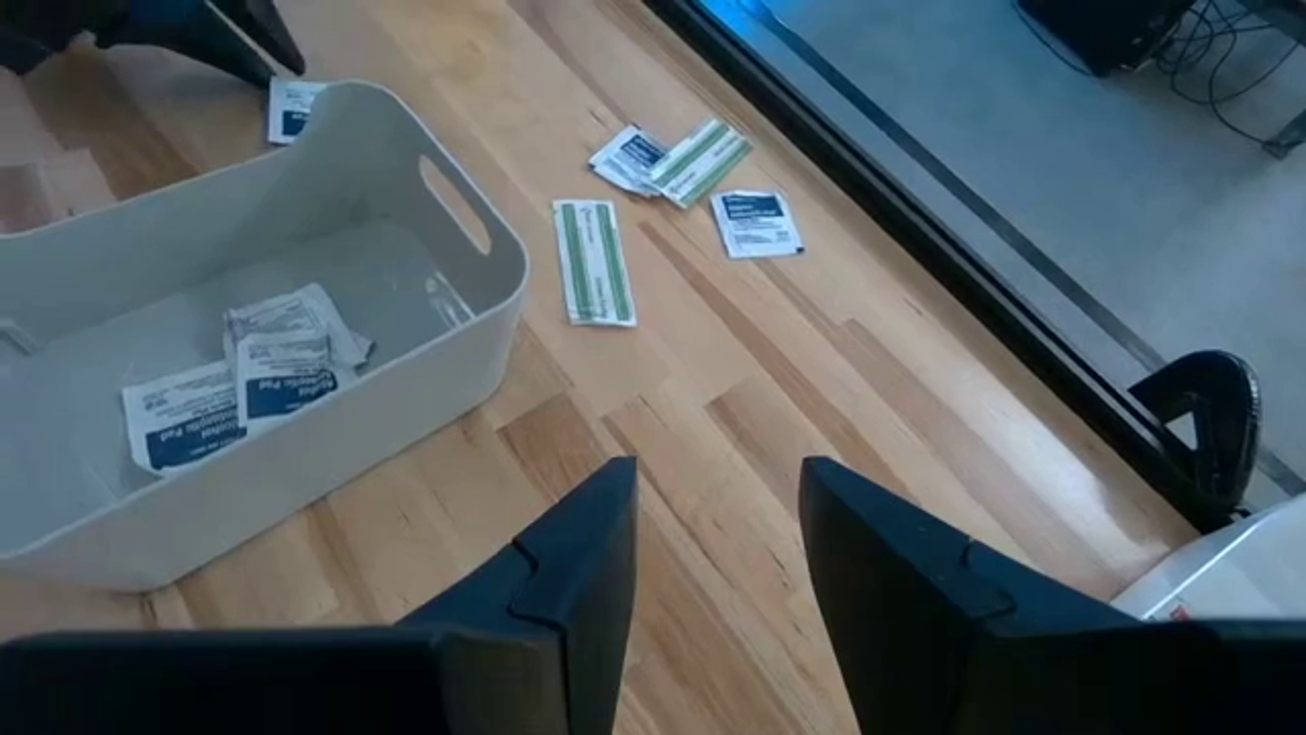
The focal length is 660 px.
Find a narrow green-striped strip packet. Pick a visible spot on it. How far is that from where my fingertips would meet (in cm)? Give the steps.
Where the fingertips would meet: at (730, 481), depth ≈ 10.9 cm
Narrow green-striped strip packet: at (596, 276), depth ≈ 35.9 cm
Ahead = object depth − fingertip depth = 35.9 − 10.9 = 25.0 cm
Right of the fingertips ≈ -4.8 cm
Down from the fingertips ≈ -6.8 cm
Total distance = √(ahead² + right² + down²) = √(25.0² + (-4.8)² + (-6.8)²) = 26.3 cm
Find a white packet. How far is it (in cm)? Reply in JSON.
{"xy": [292, 374], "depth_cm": 28.7}
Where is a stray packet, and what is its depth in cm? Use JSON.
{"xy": [184, 425], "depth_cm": 27.1}
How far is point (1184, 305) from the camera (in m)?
1.907
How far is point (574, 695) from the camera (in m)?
0.063
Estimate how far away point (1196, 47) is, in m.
2.653
